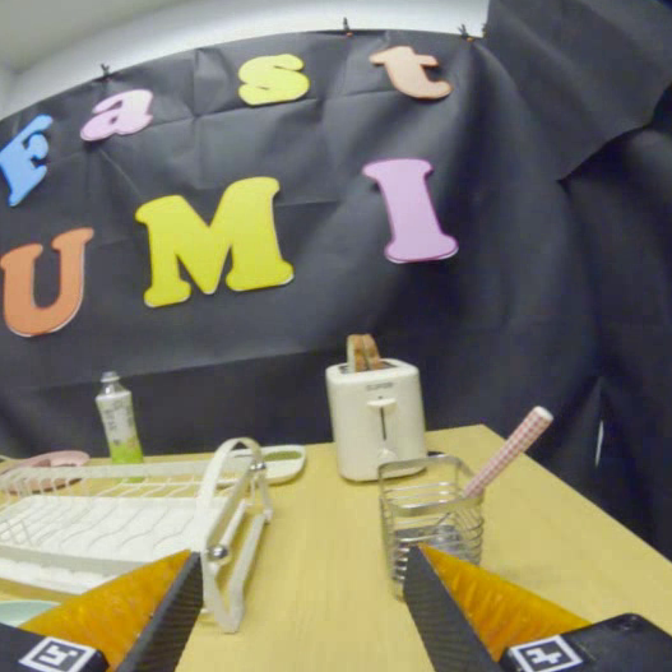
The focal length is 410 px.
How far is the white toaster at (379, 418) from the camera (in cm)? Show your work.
Physical span ≈ 12.0 cm
Endpoints: (332, 424), (422, 414)
Span in the image = √((422 − 332)² + (424 − 414)²) = 91 px
Depth = focal length × physical span / span in the image = 410 × 12.0 / 91 = 54.1 cm
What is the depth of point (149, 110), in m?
0.797
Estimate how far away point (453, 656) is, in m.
0.086
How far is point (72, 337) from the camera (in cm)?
88.2
